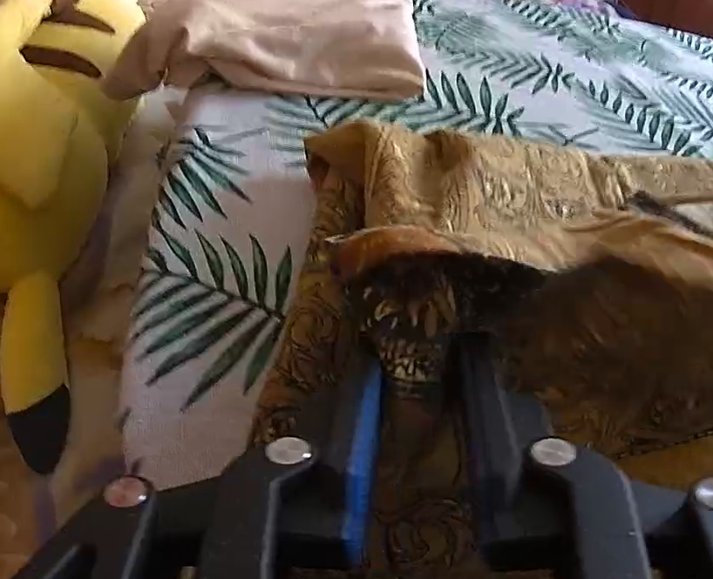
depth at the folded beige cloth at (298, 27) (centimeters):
29.5
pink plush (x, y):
No pink plush in this image
